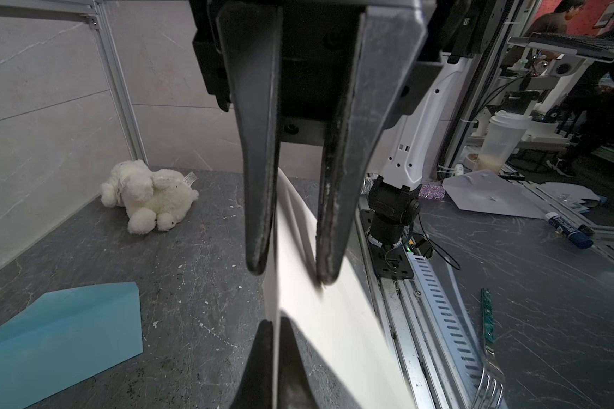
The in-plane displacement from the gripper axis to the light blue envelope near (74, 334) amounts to 303mm left and 245mm down.
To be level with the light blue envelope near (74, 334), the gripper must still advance 180mm.
